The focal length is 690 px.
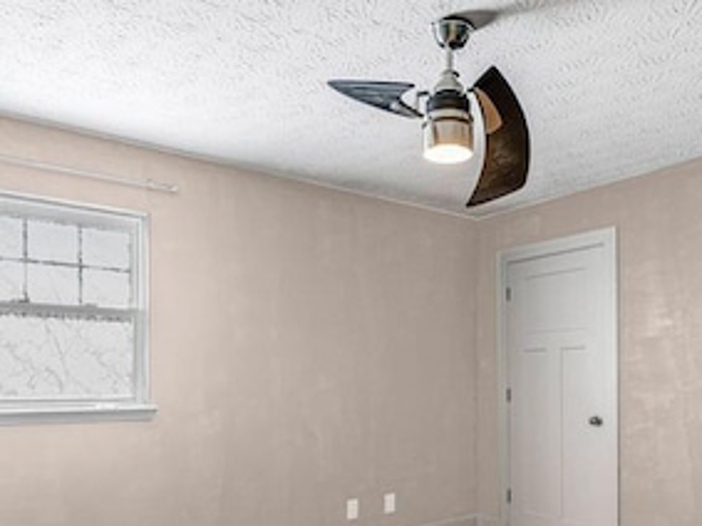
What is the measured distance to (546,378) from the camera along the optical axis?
4406 mm

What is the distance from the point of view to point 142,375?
3.61 m

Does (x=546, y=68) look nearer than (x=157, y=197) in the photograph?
Yes

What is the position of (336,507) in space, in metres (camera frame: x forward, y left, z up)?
(4.11, 0.09, -1.51)

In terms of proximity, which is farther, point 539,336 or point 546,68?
point 539,336

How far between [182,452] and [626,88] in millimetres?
2747

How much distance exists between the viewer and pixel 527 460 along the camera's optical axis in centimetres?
445

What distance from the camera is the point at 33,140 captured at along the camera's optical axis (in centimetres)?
349

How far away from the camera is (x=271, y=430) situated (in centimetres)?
395

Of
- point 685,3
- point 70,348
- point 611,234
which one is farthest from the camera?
point 611,234

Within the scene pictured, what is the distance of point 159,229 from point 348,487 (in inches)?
73.3

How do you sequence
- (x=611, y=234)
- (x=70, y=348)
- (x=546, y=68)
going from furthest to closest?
(x=611, y=234)
(x=70, y=348)
(x=546, y=68)

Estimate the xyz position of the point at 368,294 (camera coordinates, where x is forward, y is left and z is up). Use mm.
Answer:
(4461, -126, -225)

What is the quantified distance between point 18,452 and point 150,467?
23.9 inches

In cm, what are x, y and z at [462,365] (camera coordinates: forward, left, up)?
(483, -80, -75)

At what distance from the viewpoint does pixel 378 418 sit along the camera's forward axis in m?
4.36

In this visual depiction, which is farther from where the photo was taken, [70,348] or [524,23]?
[70,348]

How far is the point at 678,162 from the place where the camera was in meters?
3.77

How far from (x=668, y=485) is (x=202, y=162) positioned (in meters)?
3.10

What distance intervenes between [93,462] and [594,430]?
2.81m

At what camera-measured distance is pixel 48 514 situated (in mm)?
3231

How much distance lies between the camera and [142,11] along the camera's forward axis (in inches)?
96.4

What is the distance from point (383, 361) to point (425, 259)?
78cm
